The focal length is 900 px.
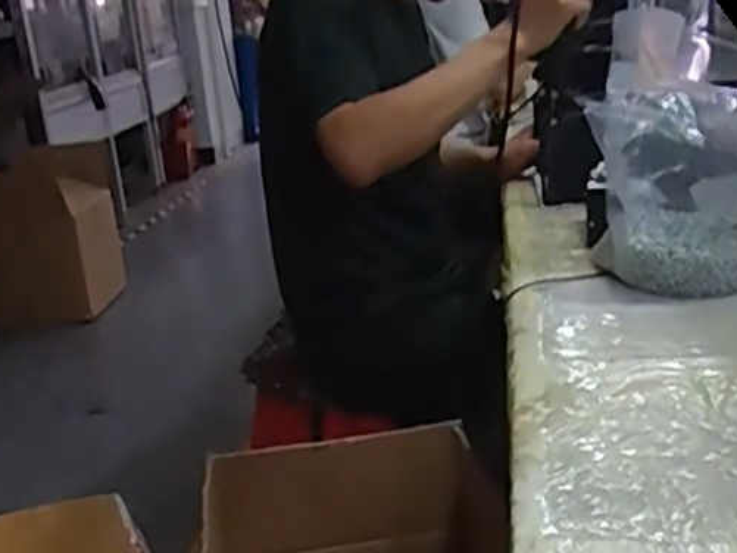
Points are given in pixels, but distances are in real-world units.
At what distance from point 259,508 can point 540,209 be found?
57.5 centimetres

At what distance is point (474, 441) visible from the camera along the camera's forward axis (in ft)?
4.103

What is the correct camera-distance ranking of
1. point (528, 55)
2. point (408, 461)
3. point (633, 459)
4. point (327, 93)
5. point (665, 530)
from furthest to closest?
1. point (327, 93)
2. point (408, 461)
3. point (528, 55)
4. point (633, 459)
5. point (665, 530)

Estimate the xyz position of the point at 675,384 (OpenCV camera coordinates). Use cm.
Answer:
(25.7, 9.0, 75.5)

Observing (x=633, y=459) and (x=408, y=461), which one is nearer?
(x=633, y=459)

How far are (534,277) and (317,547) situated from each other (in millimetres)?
530

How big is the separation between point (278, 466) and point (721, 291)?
633mm

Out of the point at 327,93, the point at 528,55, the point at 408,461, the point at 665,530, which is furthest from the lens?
the point at 327,93

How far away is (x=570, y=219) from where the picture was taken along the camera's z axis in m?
1.220

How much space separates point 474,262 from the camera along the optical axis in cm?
146.6

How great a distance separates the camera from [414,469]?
4.104 feet

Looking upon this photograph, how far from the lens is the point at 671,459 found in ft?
2.116

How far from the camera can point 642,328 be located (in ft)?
2.871

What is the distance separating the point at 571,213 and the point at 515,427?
0.594 meters

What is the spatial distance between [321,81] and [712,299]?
2.322 feet

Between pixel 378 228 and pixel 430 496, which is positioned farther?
pixel 378 228

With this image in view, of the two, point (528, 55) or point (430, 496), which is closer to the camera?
point (528, 55)

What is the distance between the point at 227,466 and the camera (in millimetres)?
1227

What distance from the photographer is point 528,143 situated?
1.475 m

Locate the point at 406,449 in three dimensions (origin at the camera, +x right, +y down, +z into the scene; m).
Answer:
(0.053, 0.240, 1.249)

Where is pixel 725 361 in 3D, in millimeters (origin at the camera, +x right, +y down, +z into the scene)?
(315, 74, 794)

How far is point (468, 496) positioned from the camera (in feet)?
4.082

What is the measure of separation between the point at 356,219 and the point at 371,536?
0.487 metres
